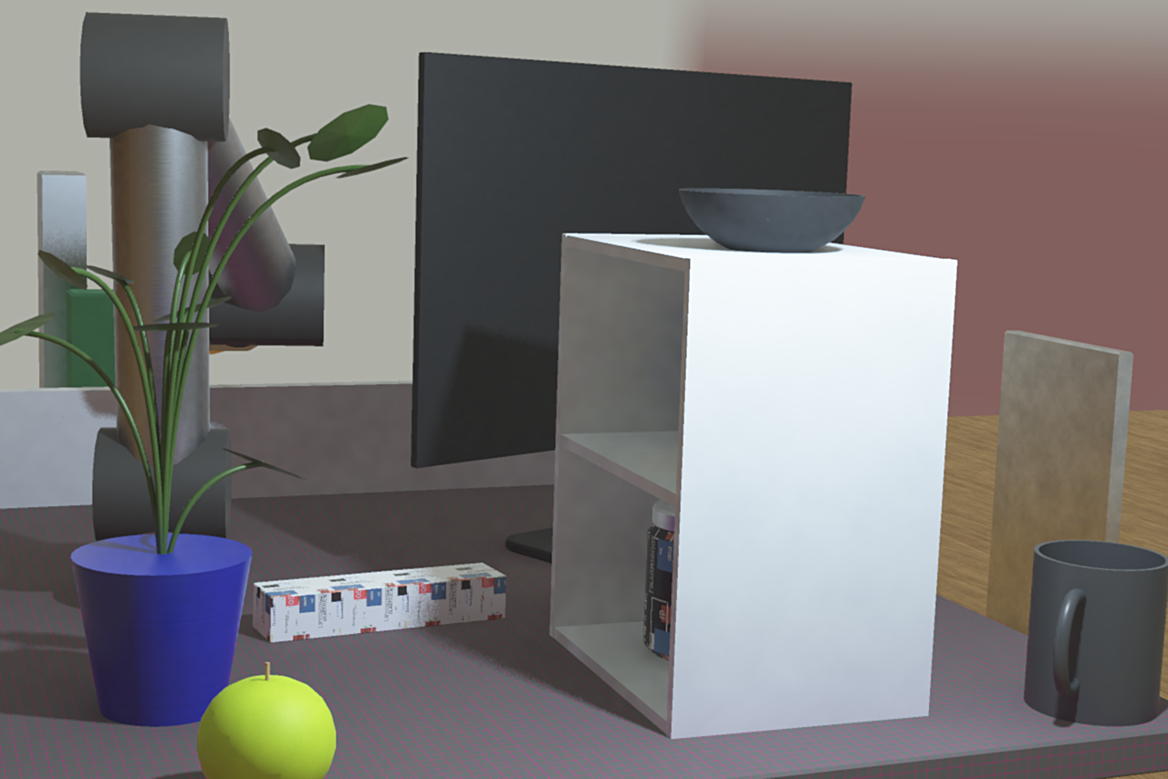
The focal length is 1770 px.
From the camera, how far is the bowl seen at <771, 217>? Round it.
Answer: Approx. 1.15 metres
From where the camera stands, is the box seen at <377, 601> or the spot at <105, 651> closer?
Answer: The spot at <105, 651>
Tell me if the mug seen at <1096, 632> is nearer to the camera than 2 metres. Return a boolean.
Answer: True
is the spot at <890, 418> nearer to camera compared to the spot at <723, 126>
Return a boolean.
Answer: True
